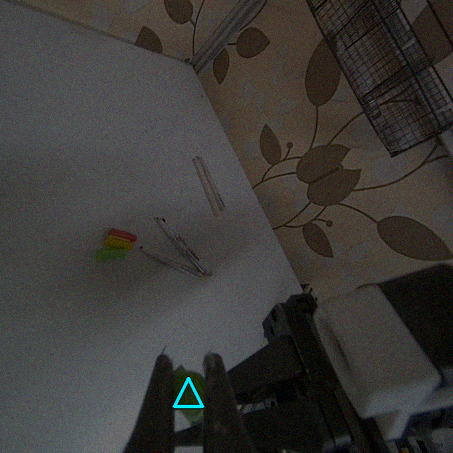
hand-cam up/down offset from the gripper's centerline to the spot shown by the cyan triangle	0.5 cm down
